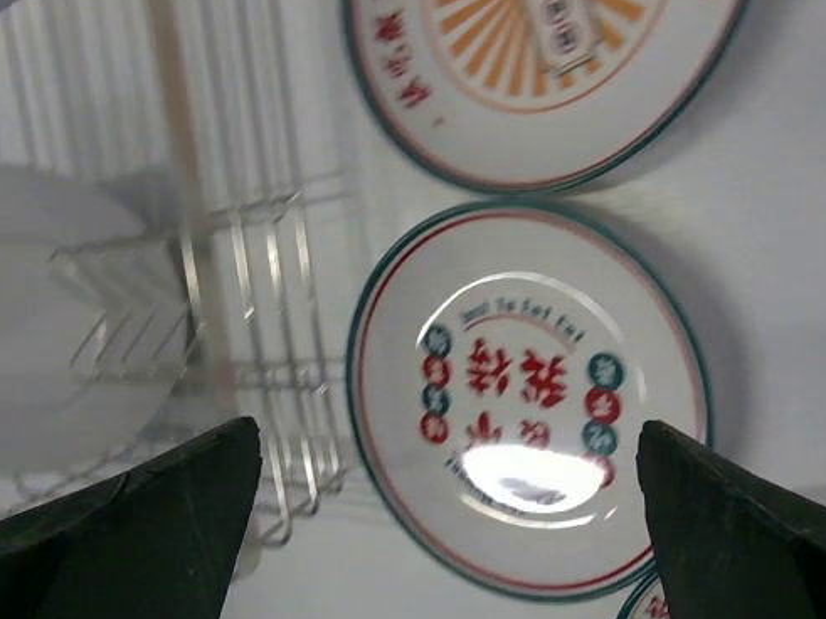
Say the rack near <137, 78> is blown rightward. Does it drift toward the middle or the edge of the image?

the middle

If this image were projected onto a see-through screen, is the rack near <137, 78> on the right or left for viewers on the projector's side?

left

